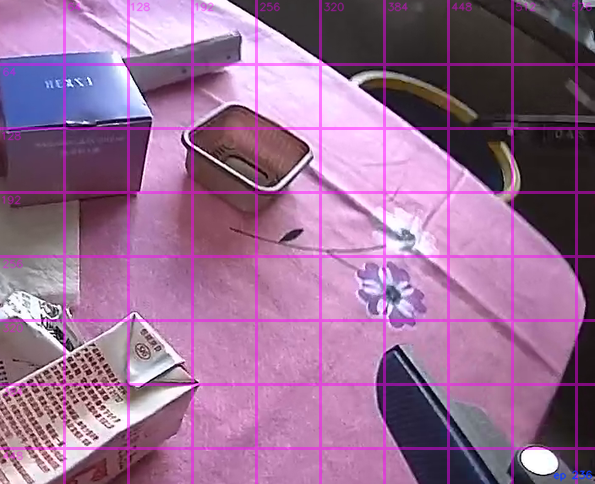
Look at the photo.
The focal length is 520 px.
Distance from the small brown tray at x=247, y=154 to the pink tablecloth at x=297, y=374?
Approximately 160 mm.

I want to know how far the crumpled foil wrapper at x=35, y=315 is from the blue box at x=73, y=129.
Approximately 97 mm.

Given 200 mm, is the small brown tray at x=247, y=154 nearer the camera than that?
No.

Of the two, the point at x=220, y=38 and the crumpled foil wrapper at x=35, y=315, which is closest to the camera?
The crumpled foil wrapper at x=35, y=315.

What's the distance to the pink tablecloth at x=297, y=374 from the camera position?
Approximately 251 mm.

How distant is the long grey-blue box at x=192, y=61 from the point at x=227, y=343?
Approximately 229 mm.

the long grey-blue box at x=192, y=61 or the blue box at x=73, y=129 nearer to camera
The blue box.

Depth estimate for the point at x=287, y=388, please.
Approximately 244 mm.

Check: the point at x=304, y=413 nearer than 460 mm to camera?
Yes.

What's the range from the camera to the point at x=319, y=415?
Approximately 240 mm.

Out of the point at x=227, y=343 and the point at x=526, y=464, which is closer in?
The point at x=526, y=464.

